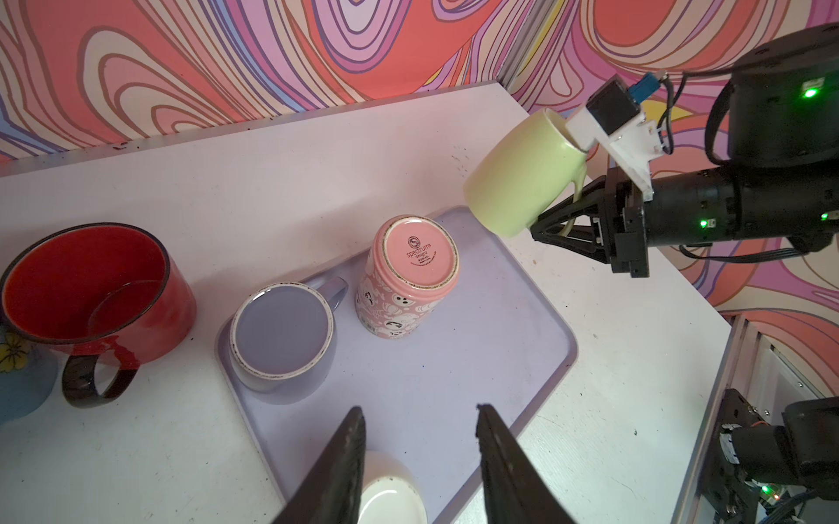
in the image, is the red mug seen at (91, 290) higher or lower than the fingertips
higher
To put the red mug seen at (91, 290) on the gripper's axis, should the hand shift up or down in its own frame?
down
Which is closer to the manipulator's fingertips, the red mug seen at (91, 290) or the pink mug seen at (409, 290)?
pink mug
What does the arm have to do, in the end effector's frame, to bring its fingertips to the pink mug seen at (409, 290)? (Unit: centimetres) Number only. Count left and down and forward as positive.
[0.8, 4.7, 15.0]
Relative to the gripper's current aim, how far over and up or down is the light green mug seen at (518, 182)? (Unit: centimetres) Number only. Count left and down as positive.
[-9.5, -2.2]
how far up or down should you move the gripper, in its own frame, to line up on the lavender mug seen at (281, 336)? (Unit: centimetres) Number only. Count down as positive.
6.6
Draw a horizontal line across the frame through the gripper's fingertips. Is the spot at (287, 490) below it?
yes
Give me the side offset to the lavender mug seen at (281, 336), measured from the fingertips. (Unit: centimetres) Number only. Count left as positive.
10.7
